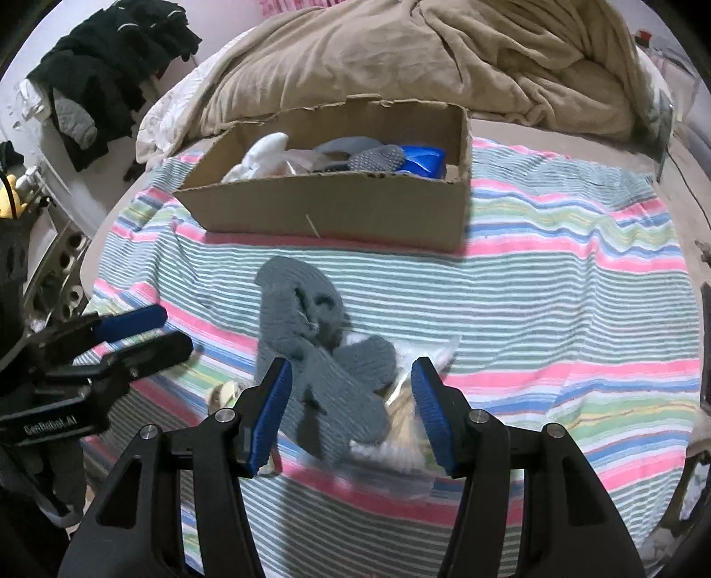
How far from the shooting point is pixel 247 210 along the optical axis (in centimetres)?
20.7

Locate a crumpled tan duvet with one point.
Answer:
(444, 58)

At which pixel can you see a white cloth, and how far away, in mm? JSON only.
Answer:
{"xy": [262, 153], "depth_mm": 243}

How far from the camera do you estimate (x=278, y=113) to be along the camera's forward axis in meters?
0.241

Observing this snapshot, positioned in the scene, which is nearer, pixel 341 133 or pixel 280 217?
pixel 280 217

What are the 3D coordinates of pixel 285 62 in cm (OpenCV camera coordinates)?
(-12.0, -42.2, 36.3)

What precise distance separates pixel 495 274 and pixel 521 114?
1.183 ft

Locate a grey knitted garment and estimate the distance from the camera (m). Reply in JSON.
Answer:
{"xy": [310, 337], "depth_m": 0.140}

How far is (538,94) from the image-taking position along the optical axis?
0.865ft

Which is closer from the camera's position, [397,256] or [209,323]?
[397,256]

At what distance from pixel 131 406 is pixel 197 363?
78mm

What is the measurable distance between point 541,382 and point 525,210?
14.0cm

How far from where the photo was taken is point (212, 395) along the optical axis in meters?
0.161

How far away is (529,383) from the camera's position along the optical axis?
0.121 m

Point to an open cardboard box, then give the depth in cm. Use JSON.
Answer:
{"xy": [337, 205], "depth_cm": 17.5}

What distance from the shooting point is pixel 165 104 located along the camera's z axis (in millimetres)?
524

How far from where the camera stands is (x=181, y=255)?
9.36 inches

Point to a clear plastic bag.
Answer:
(429, 351)

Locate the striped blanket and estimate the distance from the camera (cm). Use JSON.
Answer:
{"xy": [555, 311], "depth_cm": 13.8}

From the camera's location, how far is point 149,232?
32.3 cm

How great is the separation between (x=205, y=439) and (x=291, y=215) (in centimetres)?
17.0

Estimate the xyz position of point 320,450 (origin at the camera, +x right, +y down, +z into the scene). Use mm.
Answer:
(-16, 82, 123)

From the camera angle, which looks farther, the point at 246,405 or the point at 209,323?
the point at 209,323
